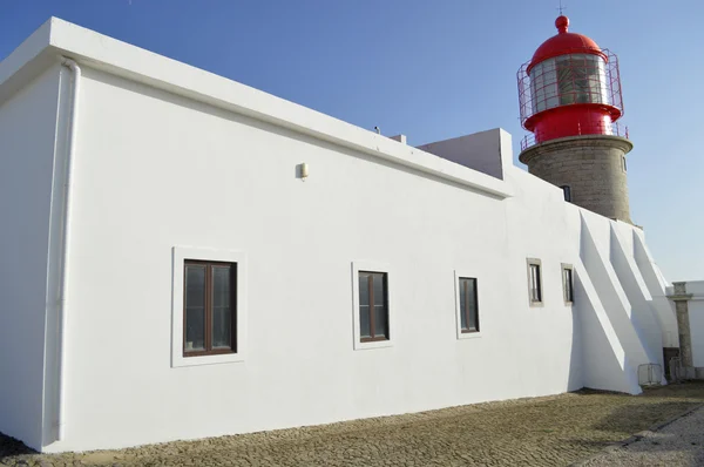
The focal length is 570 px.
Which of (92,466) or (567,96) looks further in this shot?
(567,96)

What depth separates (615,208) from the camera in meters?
19.8

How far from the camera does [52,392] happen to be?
16.1 ft

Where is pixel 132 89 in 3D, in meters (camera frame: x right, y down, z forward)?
(-2.18, -1.43, 5.68)

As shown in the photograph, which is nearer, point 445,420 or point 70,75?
point 70,75

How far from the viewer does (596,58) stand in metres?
20.0

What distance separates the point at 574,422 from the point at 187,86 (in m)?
7.16

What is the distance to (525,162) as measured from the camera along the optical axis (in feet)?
69.0

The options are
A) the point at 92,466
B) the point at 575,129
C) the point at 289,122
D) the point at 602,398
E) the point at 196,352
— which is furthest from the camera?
the point at 575,129

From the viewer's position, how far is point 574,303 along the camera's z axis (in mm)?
14609

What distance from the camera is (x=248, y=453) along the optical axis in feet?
18.2

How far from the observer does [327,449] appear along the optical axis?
6.00m

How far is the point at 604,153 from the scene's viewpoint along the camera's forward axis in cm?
1947

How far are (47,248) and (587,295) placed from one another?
1302 centimetres

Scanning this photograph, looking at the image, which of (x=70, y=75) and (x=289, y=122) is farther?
(x=289, y=122)

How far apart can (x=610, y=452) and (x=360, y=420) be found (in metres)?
3.08

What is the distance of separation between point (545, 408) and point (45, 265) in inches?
331

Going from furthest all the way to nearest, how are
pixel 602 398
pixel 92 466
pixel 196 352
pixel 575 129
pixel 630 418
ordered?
pixel 575 129 → pixel 602 398 → pixel 630 418 → pixel 196 352 → pixel 92 466

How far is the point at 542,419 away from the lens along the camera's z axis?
29.0 feet

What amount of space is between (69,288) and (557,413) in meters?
7.82

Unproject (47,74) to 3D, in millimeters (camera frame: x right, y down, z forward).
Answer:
(-2912, -1520, 5477)

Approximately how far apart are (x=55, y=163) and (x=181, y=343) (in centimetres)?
207

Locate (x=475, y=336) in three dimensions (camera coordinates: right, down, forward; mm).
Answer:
(2270, 1882, 10500)
